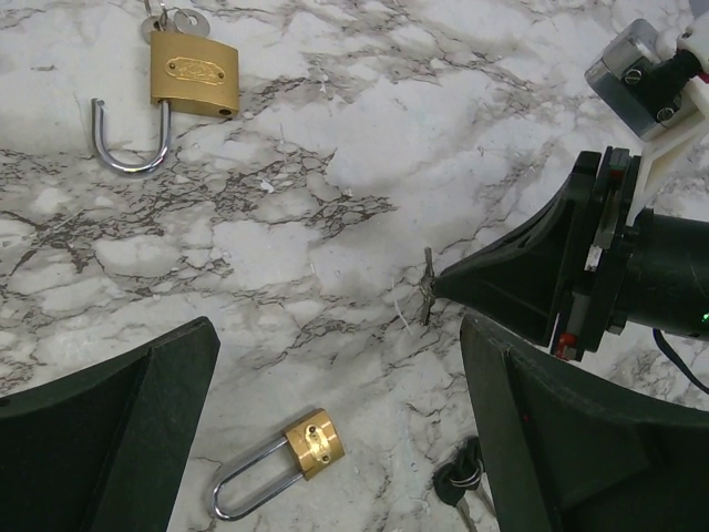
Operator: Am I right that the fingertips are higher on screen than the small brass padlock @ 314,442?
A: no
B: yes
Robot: B: yes
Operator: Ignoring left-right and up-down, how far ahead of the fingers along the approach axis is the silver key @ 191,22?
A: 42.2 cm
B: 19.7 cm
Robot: B: 19.7 cm
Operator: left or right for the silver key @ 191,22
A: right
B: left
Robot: B: left
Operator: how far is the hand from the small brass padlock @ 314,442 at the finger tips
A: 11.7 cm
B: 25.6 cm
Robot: A: 11.7 cm
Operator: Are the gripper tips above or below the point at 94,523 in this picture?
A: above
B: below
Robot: A: above
